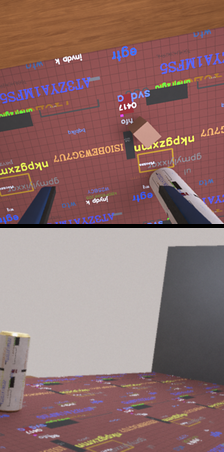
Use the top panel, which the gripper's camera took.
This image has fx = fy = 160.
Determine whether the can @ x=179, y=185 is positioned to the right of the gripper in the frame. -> yep
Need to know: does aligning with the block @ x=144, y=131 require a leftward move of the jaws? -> nope
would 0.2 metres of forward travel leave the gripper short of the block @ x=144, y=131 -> nope
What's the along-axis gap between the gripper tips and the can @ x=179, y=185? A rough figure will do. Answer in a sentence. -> In the pointing direction, the distance still to close between the jaws and the can @ x=179, y=185 is 13 centimetres.
